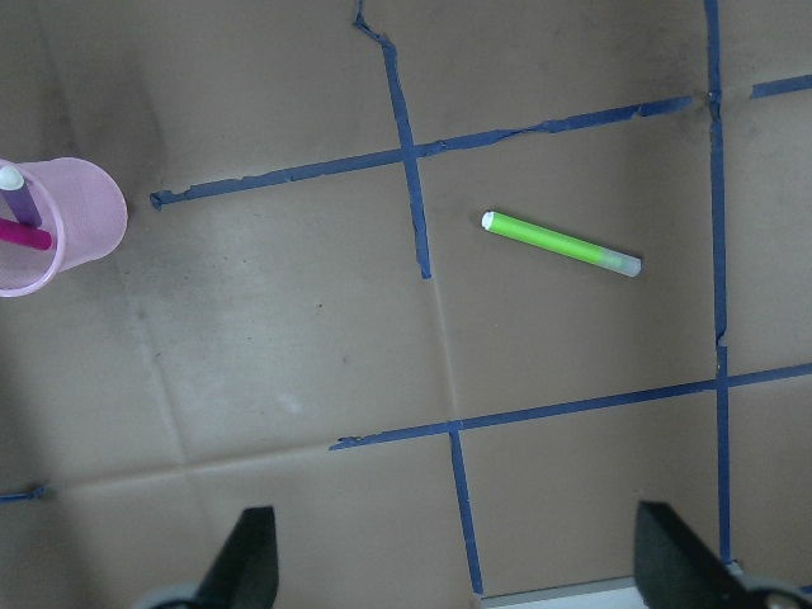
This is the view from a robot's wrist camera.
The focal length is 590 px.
With the gripper as reference, the purple pen @ (x=13, y=183) sits to the left.
The remaining forward travel before the fingers are even with the purple pen @ (x=13, y=183) is 20 centimetres.
